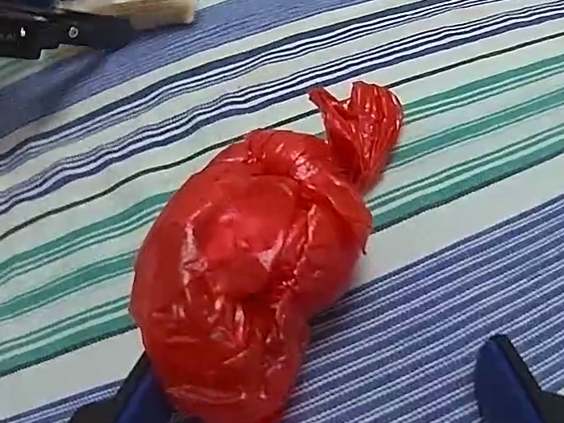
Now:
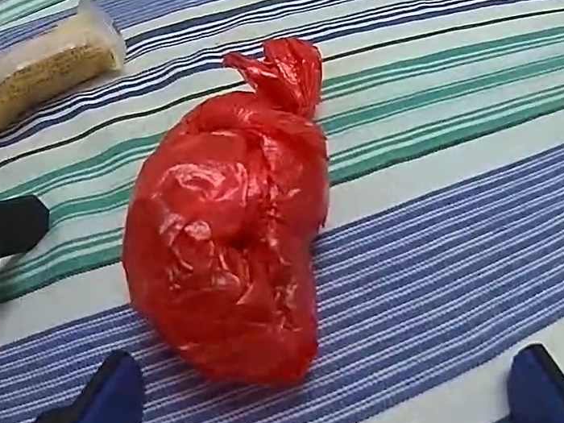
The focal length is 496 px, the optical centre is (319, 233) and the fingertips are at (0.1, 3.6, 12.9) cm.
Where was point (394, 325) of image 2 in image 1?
[426, 383]
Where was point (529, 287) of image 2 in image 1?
out of view
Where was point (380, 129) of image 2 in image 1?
[409, 173]
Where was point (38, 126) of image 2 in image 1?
[63, 179]
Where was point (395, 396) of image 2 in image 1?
out of view
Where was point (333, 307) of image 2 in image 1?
[365, 367]
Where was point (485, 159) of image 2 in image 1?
[518, 199]
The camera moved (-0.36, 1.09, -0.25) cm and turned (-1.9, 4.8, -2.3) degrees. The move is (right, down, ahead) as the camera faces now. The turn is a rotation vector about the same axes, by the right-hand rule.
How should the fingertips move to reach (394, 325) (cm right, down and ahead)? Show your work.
Same point in image 1: (426, 383)
Lens distortion: too large to triangulate
Depth: about 12.0 cm
Right of the camera = (x - centre x) * depth / focal length = (394 - 319) * 12.0 / 496 = 1.8 cm
Down from the camera = (y - centre y) * depth / focal length = (325 - 233) * 12.0 / 496 = 2.2 cm
Offset = (right, down, depth) - fingertips = (1.8, 2.2, 12.0) - (0.1, 3.6, 12.9) = (1.7, -1.4, -0.9) cm
Between the fingers? maybe
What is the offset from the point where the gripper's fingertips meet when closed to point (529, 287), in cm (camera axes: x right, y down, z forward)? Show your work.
Same point in image 1: out of view, so can't triangulate
Depth: about 12.5 cm
Right of the camera: about 5.7 cm
Down from the camera: about 1.4 cm
Offset = (right, down, depth) - fingertips = (5.7, 1.4, 12.5) - (0.1, 3.6, 12.9) = (5.6, -2.2, -0.4) cm
Between the fingers? no
